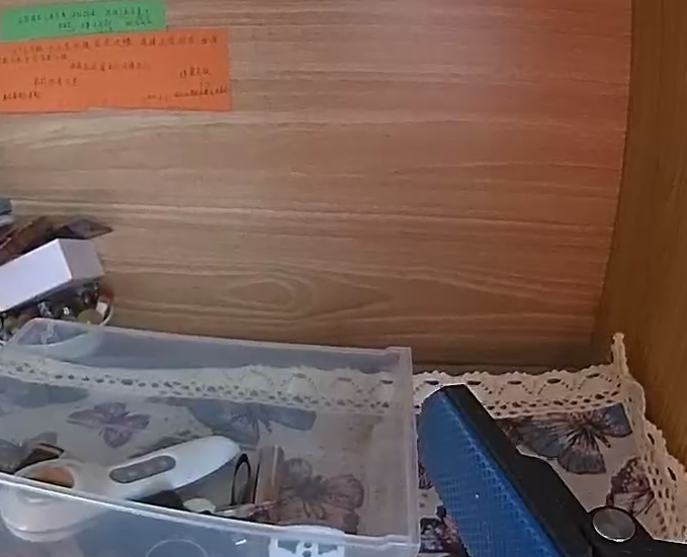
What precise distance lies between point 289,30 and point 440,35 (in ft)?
0.365

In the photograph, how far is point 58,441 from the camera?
38.1 cm

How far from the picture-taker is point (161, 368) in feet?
1.435

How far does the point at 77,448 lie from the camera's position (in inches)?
14.84

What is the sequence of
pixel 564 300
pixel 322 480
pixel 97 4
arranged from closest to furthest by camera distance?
pixel 322 480 → pixel 97 4 → pixel 564 300

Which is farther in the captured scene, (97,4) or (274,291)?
(274,291)

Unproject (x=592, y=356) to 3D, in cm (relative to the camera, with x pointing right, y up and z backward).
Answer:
(22.0, -6.9, -51.2)

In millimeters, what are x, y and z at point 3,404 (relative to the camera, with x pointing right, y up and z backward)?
(-244, -99, -404)

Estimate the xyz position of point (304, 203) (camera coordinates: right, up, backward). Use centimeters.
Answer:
(-3.0, 5.8, -48.3)

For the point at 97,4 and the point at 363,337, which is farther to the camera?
the point at 363,337

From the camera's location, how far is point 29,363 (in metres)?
0.415

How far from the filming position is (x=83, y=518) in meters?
0.250

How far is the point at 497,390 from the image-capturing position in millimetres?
448

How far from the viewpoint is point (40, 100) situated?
1.470ft

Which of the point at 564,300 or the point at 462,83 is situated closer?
the point at 462,83

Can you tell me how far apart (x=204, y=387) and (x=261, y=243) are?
0.124 metres

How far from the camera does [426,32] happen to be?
42.8 centimetres

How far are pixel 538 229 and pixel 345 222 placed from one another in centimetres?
15.7

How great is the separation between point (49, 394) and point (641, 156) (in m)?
0.478

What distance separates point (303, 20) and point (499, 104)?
158 millimetres

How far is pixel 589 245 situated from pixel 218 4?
347mm

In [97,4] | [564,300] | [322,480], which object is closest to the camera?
[322,480]

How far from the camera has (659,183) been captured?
40.0 cm
